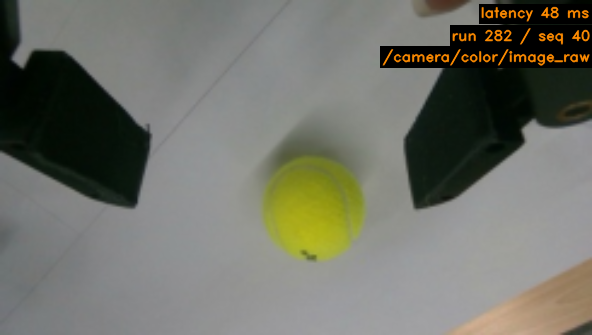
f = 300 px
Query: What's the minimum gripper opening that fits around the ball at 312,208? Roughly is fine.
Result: 6 centimetres.
